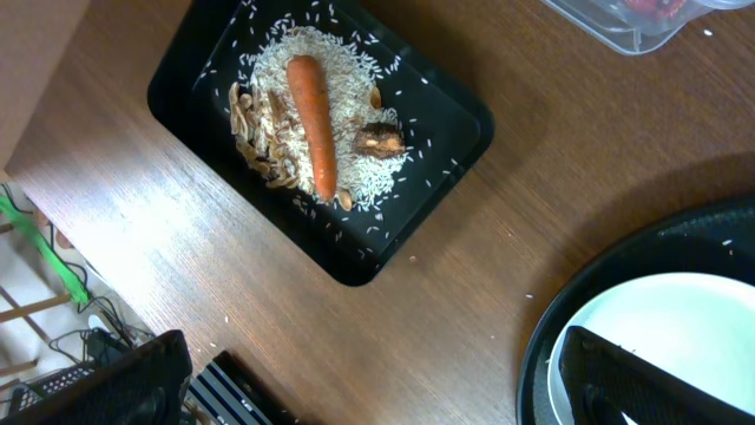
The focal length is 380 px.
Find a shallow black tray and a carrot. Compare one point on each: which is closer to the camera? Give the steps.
Shallow black tray: at (201, 65), depth ≈ 37.0 cm
Carrot: at (304, 74), depth ≈ 31.9 cm
Comparison: 31.9 < 37.0
Closer to the camera: carrot
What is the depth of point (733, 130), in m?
0.278
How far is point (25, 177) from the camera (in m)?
0.457
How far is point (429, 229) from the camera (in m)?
0.346
